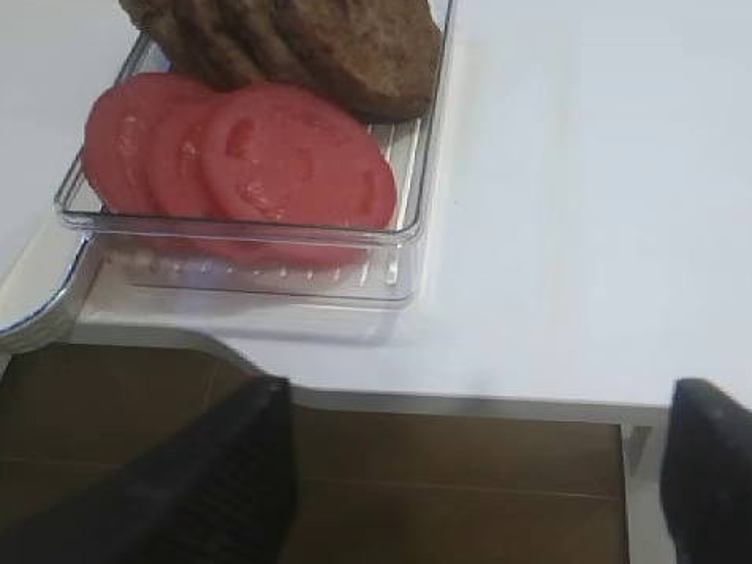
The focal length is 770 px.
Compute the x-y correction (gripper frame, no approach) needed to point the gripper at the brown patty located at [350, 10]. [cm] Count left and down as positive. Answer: (+5.7, -5.1)
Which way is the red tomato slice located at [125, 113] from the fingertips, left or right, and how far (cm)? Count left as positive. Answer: +13.5
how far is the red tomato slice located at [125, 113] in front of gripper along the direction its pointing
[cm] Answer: 19.6
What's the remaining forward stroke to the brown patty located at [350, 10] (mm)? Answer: 259
